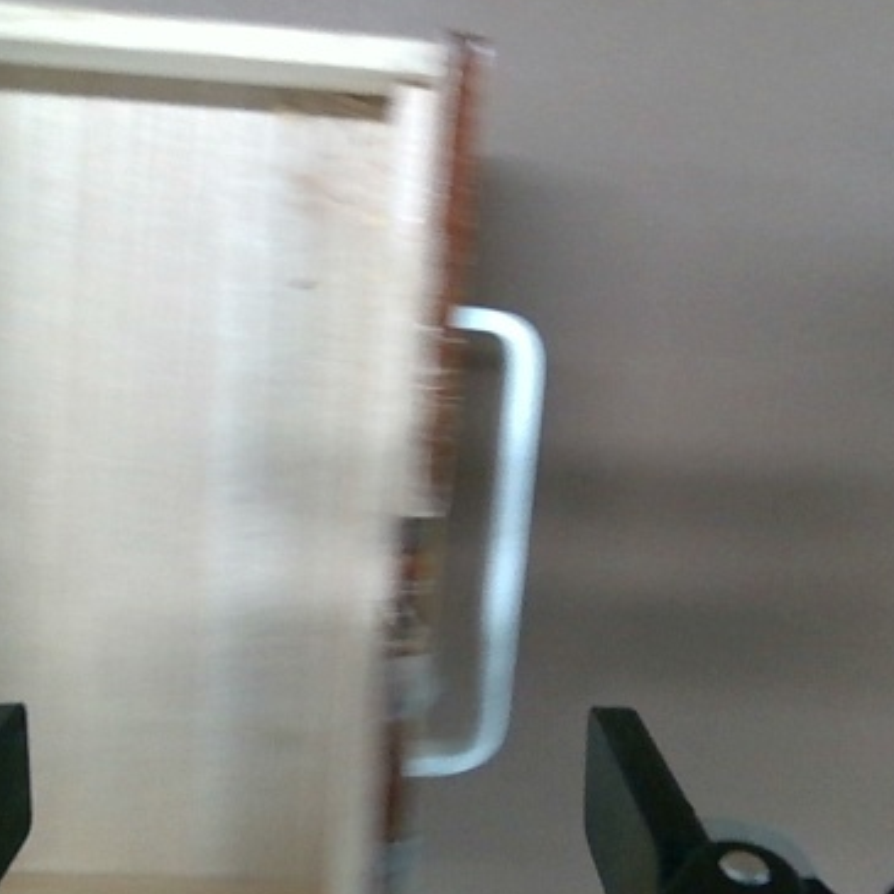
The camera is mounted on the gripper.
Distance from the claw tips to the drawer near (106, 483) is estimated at 206 millimeters.
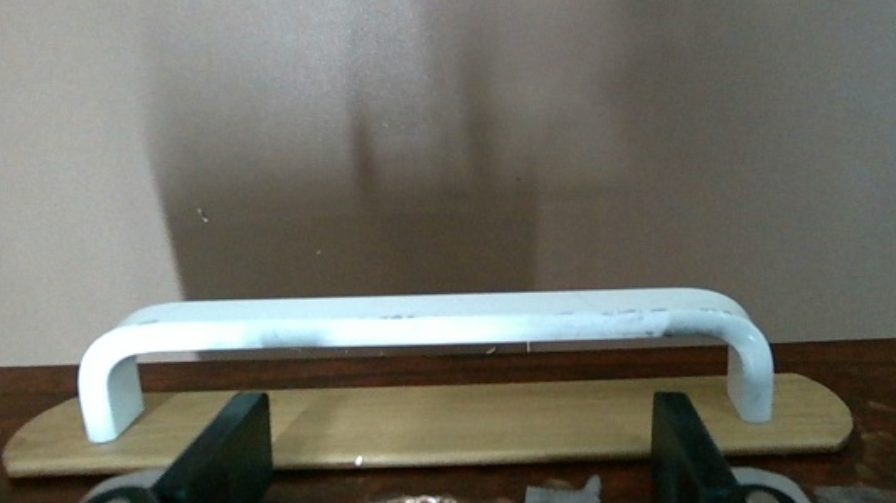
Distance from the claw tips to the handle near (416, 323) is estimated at 29 millimeters.
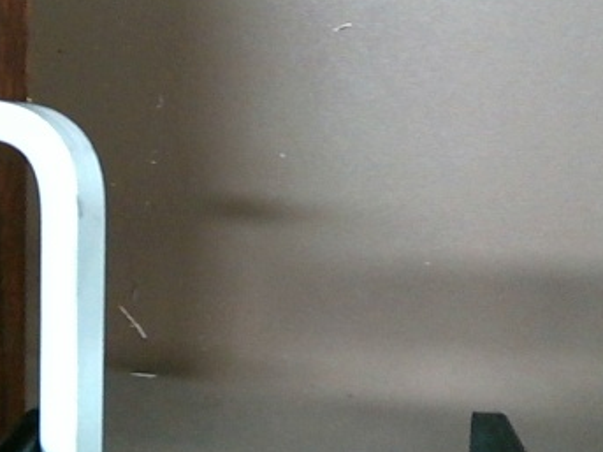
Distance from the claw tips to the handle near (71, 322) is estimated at 61 millimeters.
